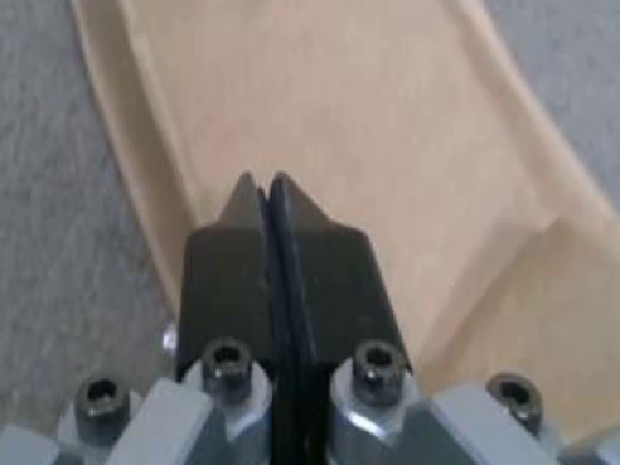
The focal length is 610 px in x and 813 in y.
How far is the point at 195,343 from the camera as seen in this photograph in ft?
0.316

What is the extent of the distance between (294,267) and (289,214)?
0.014 metres

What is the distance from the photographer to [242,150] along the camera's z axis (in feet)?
0.551

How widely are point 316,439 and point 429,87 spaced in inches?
4.75

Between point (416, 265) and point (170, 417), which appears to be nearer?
point (170, 417)

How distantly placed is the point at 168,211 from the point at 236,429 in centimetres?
7.9

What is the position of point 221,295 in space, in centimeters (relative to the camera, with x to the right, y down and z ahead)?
(-1.5, 0.8, 10.6)

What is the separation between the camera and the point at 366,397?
0.093 metres

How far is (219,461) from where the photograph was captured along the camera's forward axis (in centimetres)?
8.6

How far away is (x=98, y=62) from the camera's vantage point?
6.39 inches

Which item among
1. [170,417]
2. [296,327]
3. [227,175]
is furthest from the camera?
[227,175]

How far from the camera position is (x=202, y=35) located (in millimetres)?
168

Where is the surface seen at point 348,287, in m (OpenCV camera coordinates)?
(0.006, 0.007, 0.111)

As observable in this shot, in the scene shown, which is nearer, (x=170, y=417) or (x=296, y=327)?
(x=170, y=417)

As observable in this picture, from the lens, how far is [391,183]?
0.188 metres

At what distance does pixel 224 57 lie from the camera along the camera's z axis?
17.0 centimetres

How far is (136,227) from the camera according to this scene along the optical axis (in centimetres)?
16.0

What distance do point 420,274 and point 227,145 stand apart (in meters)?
0.062

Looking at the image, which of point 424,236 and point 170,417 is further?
point 424,236

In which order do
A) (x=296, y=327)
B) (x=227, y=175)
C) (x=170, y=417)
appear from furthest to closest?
(x=227, y=175) > (x=296, y=327) > (x=170, y=417)

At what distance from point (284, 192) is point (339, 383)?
0.045 meters

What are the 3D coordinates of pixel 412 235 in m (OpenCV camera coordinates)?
(0.029, 0.000, 0.187)

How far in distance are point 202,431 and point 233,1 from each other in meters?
0.117
